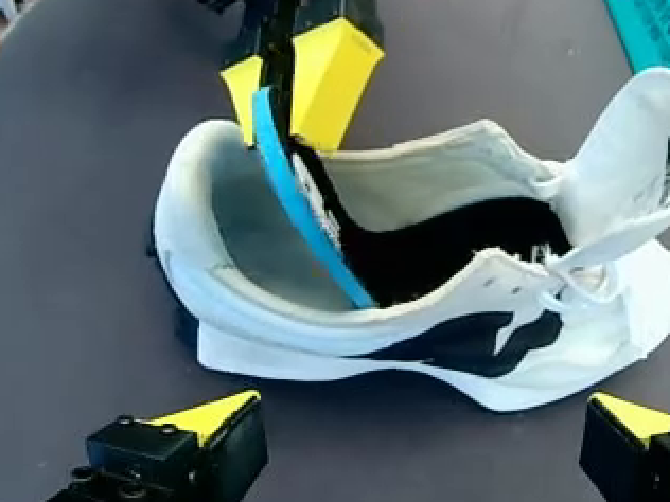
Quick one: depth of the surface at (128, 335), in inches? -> 8.7 inches
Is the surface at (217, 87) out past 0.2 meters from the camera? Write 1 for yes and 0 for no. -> 1
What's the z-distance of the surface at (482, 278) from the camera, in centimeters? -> 13.7 centimeters
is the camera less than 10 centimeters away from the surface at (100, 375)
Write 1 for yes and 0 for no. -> 0
